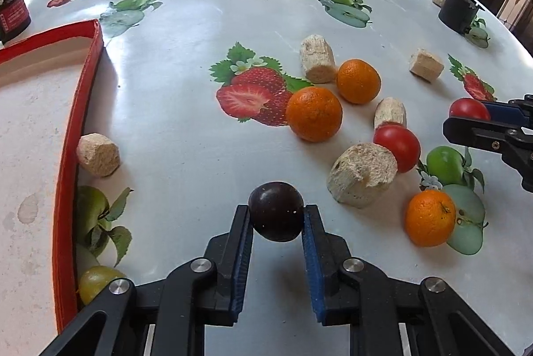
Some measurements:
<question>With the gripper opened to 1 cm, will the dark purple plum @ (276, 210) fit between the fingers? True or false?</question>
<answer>False.</answer>
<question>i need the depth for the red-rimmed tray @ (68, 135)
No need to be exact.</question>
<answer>About 12 cm from the camera.</answer>
